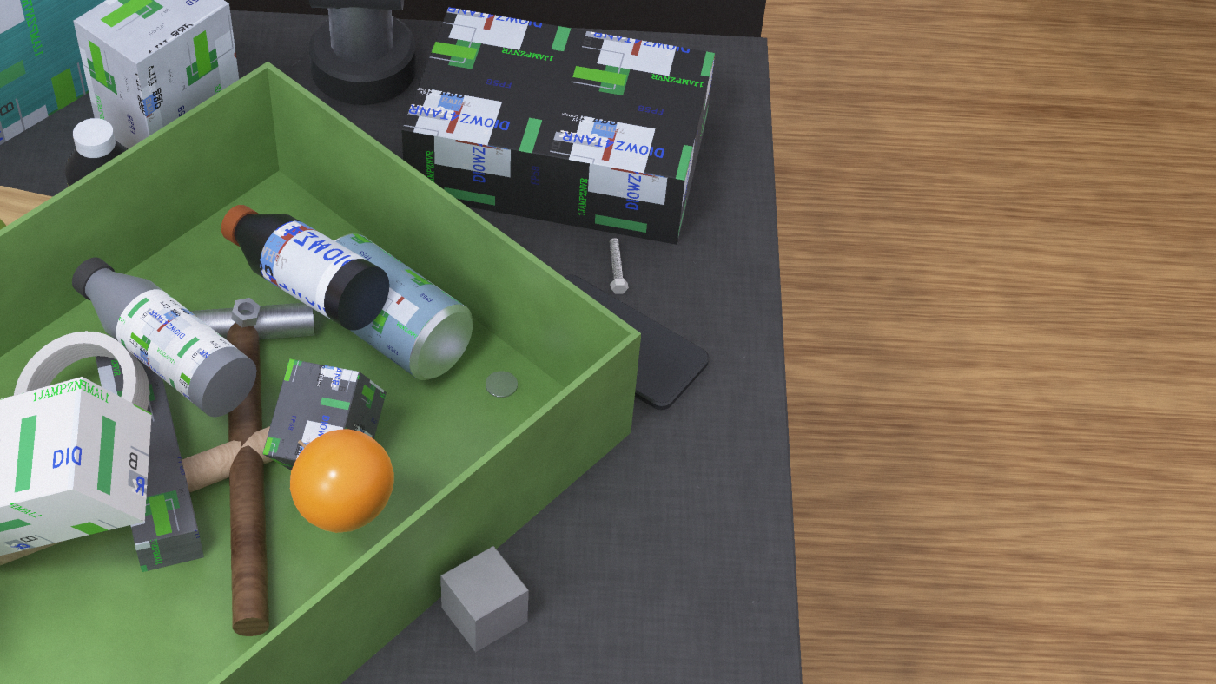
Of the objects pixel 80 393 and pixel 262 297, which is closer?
pixel 80 393

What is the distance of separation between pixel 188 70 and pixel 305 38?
23.4 cm

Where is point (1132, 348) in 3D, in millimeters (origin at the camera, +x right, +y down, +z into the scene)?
(645, 8, 2331)

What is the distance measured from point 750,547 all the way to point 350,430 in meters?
0.311

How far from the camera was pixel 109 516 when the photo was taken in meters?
1.238

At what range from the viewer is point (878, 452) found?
87.00 inches

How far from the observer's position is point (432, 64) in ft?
5.193

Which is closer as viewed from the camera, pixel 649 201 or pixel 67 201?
pixel 67 201

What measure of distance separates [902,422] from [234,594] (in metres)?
1.109

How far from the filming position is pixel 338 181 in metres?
1.538

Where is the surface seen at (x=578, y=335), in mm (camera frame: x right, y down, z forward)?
(-22, -5, 1410)

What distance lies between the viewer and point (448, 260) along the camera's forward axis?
148.4cm

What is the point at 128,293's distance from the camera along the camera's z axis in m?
1.374

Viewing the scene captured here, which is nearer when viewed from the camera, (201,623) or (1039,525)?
(201,623)

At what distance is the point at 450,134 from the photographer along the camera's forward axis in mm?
1532

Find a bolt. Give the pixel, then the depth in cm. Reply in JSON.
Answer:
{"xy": [617, 268], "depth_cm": 154.2}

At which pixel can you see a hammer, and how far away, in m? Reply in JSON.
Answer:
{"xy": [251, 462], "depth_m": 1.381}

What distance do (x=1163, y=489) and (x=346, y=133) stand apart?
1161 millimetres

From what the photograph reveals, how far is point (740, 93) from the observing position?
5.561ft
